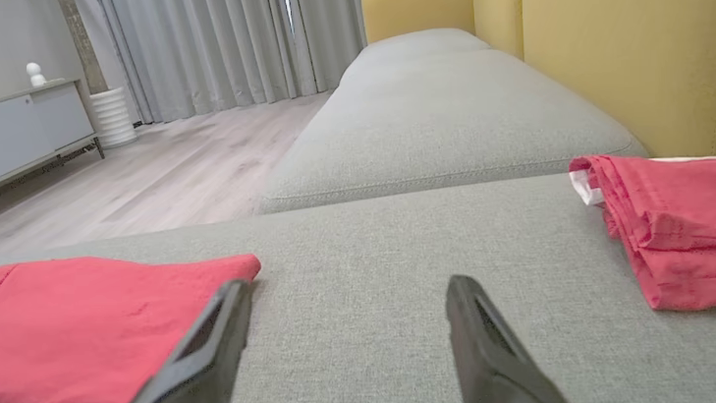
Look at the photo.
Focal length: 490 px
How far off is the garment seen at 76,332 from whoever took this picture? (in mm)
264 mm
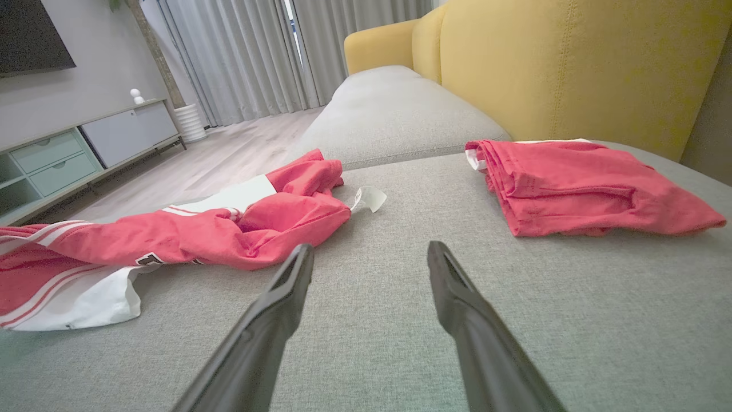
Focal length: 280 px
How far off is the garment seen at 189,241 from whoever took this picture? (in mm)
256 mm
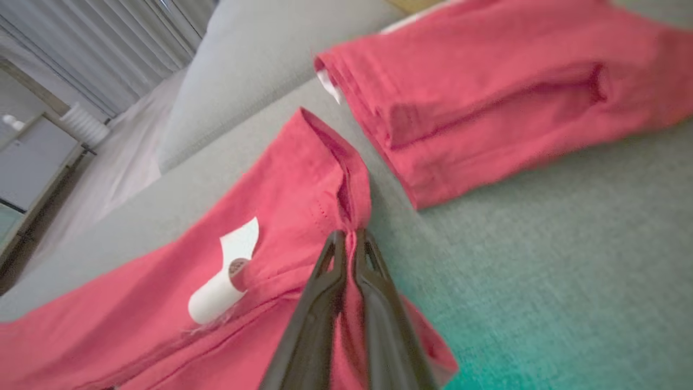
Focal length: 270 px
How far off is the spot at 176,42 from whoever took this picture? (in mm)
2771 mm
